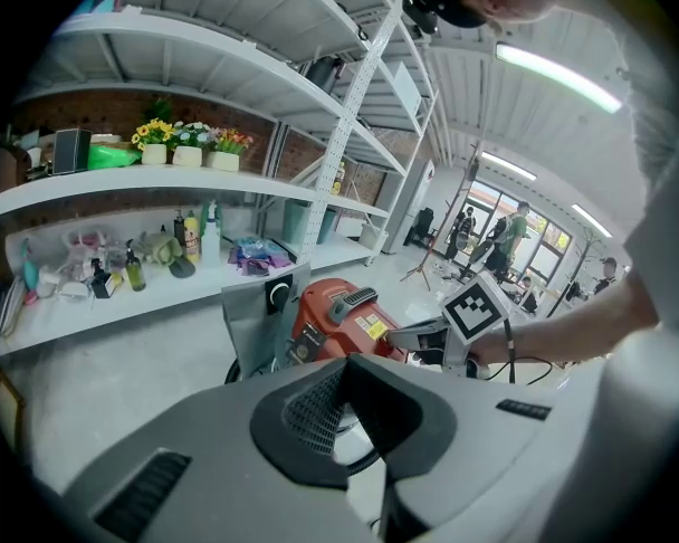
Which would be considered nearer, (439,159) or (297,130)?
(297,130)

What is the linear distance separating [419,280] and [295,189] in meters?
1.844

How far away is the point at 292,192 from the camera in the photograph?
68.5 centimetres

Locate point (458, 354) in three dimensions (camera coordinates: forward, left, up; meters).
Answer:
(0.191, -0.165, -0.116)

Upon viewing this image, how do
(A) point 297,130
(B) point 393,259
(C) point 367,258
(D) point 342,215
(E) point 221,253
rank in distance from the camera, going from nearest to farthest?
(E) point 221,253
(A) point 297,130
(C) point 367,258
(D) point 342,215
(B) point 393,259

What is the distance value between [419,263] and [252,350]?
296.0cm

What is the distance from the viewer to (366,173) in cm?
203.3

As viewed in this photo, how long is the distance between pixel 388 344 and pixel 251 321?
0.323 metres

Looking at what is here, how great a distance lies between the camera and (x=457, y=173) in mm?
3813

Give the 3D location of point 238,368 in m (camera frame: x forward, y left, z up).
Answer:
(0.466, 0.335, -0.317)

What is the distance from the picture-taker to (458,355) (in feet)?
0.626

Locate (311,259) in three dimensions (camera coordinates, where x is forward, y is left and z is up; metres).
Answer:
(1.019, 0.173, 0.072)

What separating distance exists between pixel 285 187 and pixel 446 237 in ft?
16.943

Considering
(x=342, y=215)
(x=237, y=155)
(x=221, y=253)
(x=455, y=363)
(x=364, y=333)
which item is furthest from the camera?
(x=342, y=215)

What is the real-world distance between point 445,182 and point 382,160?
4106 mm

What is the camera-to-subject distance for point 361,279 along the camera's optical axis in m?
1.528

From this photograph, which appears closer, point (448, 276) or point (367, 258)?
point (367, 258)

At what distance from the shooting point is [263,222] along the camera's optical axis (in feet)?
4.014

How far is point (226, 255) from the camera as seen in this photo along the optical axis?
0.810 metres

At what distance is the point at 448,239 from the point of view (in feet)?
14.665

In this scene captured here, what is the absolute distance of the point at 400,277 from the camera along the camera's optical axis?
1.890 m

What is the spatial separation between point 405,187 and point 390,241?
815 millimetres

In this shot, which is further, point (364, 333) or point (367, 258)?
point (367, 258)
